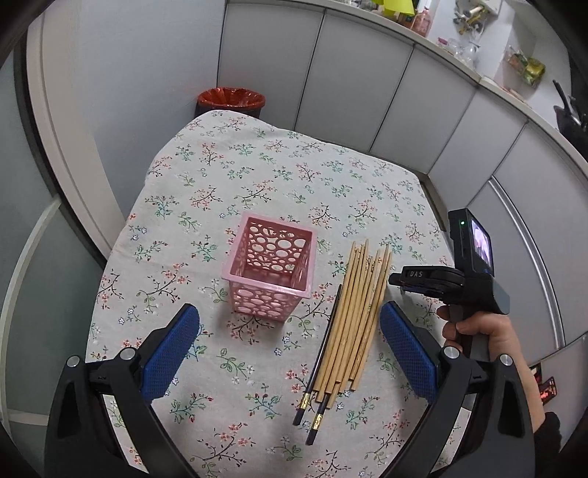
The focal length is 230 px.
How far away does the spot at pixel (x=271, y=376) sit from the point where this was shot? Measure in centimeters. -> 22.2 centimeters
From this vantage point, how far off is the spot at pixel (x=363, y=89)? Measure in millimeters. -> 783 millimeters
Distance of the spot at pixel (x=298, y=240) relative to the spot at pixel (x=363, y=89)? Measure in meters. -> 0.906 meters
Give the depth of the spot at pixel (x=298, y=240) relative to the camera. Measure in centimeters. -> 25.3 centimeters
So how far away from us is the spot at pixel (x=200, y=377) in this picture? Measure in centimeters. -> 20.3 centimeters
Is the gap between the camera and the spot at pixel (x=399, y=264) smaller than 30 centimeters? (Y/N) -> N
